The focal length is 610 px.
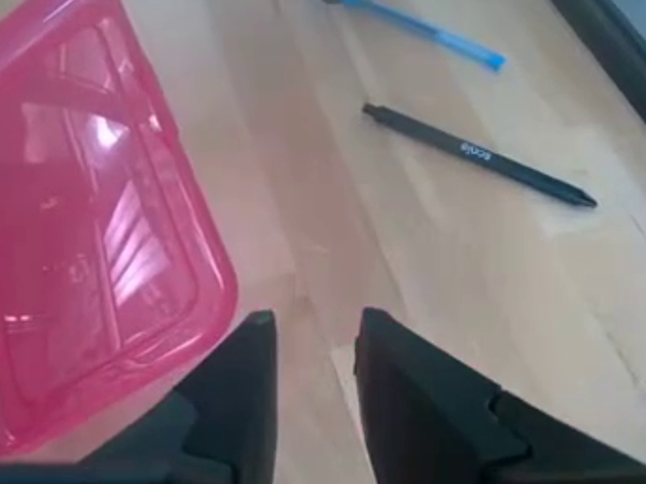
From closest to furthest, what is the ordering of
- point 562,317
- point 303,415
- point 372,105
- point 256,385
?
point 256,385 → point 303,415 → point 562,317 → point 372,105

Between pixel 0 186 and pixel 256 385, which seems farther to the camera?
pixel 0 186

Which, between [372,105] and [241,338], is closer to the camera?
[241,338]

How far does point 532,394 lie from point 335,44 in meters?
0.256

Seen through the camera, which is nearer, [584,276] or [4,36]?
[4,36]

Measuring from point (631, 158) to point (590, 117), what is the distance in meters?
0.037

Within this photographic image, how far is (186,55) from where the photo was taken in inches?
15.76

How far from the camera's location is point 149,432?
0.062 m

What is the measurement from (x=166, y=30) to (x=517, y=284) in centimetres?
28.0

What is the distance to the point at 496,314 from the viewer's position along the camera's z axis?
1.074ft

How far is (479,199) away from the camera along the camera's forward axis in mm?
364

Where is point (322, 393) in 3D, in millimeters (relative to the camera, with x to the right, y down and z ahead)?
(-1, 73, 295)

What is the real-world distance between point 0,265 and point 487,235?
0.260m

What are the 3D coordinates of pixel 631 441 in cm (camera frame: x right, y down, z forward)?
(14.4, 9.4, 30.0)

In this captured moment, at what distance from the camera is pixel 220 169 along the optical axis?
1.168 feet

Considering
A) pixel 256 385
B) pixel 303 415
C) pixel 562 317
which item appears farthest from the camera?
pixel 562 317

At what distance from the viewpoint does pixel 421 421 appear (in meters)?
0.075

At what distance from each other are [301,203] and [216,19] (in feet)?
0.535

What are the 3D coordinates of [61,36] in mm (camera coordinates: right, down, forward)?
(-138, -109, 307)

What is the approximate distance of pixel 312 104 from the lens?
39.0 cm

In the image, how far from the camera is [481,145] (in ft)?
1.265

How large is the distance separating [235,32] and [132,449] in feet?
1.300

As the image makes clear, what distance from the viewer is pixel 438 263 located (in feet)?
1.114
